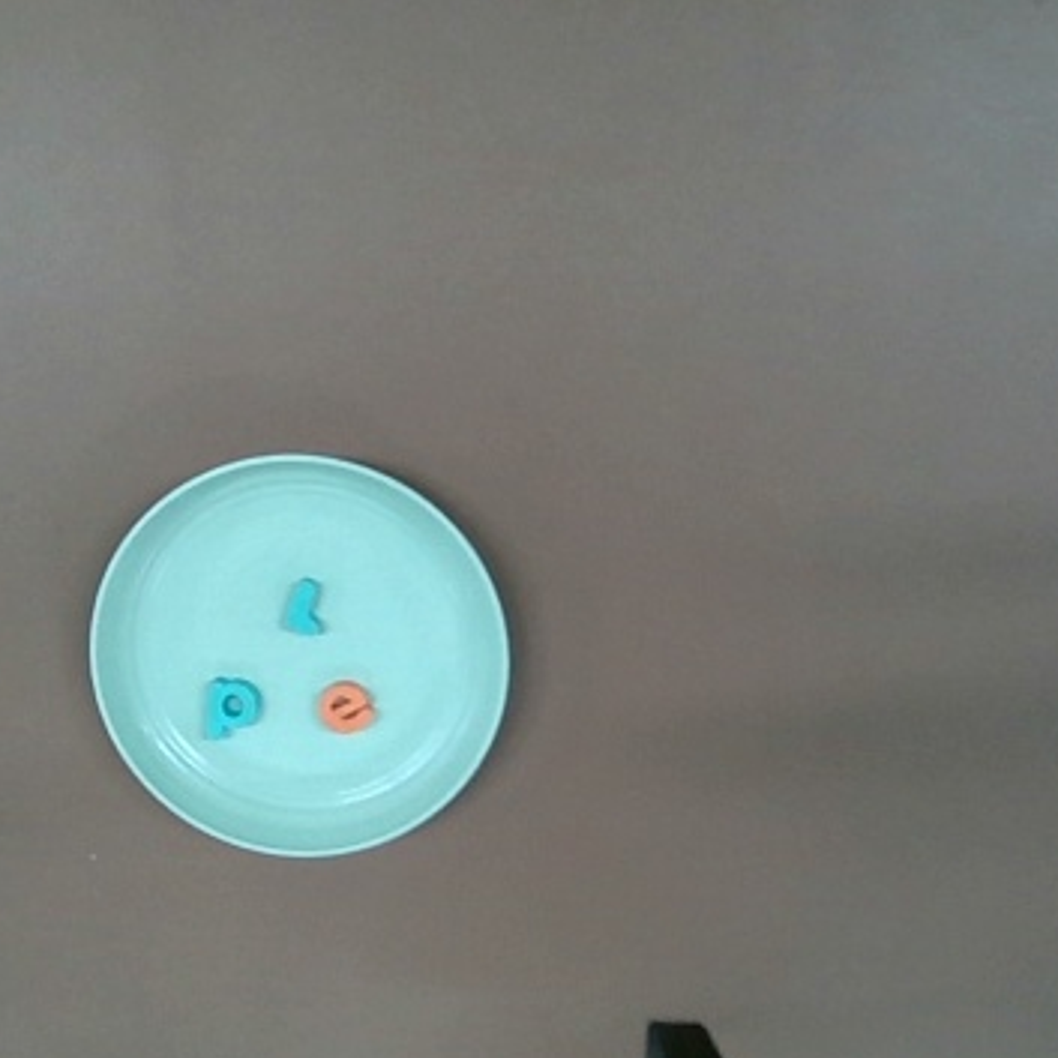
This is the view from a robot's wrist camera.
estimated depth of the plate: 21.8 in
the plate width, estimated: 7.9 in
